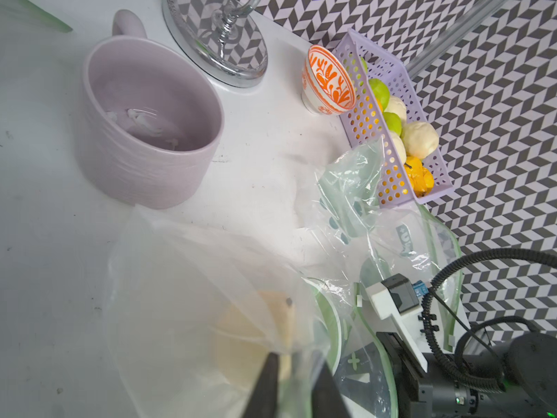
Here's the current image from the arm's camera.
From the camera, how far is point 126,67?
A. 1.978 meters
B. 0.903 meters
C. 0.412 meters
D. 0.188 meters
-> D
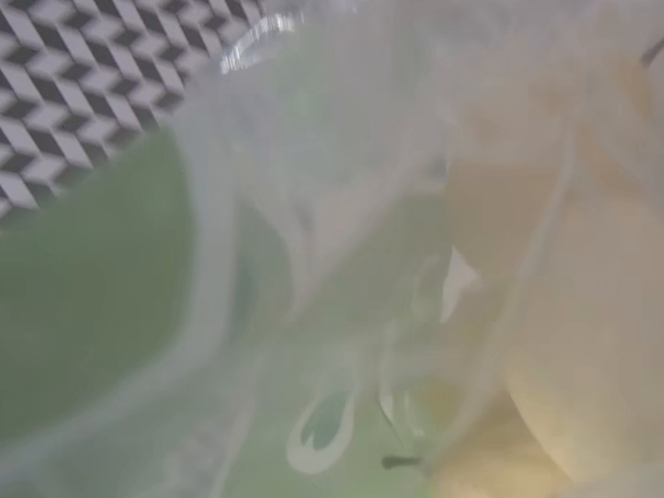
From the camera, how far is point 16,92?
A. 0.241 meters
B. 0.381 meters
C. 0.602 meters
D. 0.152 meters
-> C
